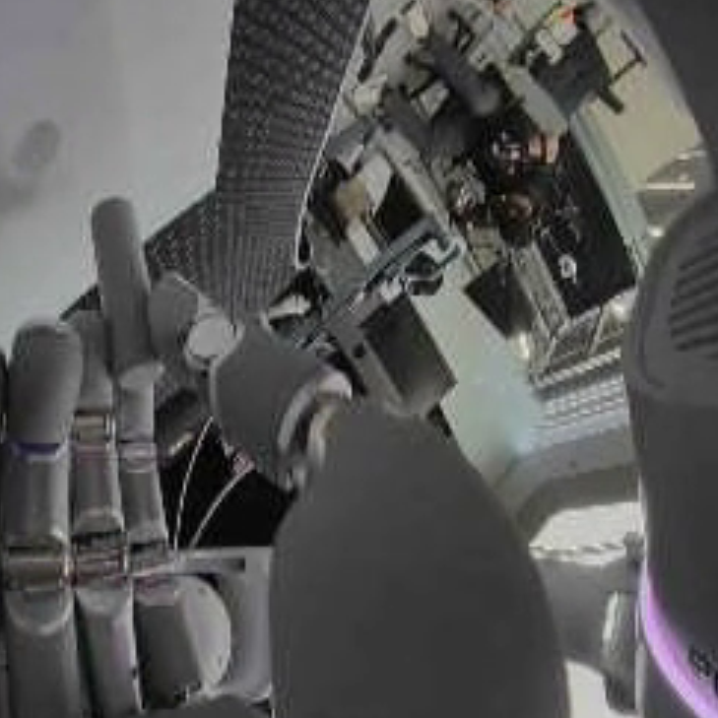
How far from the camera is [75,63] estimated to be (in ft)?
0.280

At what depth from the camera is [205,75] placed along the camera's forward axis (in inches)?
5.51

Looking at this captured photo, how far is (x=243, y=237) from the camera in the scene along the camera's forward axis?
12.60 inches

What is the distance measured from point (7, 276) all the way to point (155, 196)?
78 mm

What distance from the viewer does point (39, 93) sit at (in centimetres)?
8.0

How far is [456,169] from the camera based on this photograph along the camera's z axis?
2.490 m

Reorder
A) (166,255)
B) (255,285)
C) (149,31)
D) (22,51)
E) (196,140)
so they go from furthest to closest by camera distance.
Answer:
(255,285), (166,255), (196,140), (149,31), (22,51)

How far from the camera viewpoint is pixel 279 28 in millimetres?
160

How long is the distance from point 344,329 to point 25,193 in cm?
111.8

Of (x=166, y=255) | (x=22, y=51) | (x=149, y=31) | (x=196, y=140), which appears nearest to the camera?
(x=22, y=51)

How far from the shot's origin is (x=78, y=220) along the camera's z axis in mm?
132

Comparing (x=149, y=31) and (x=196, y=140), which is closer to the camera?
(x=149, y=31)

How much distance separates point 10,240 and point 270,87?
0.139m

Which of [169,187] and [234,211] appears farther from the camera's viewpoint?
[234,211]

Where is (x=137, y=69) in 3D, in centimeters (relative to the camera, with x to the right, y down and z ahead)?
(-6.4, -8.2, 10.9)

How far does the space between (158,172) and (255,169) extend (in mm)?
96

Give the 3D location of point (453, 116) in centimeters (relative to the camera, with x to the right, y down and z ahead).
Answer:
(59.3, -109.8, 223.4)

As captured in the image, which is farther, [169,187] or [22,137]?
[169,187]

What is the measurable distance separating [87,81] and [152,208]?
0.285 feet

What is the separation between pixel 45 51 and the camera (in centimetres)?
7.4

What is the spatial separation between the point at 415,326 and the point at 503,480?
3073mm

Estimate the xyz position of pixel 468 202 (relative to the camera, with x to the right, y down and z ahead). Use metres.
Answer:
(0.693, -0.765, 2.467)

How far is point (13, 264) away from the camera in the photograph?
11.3 centimetres
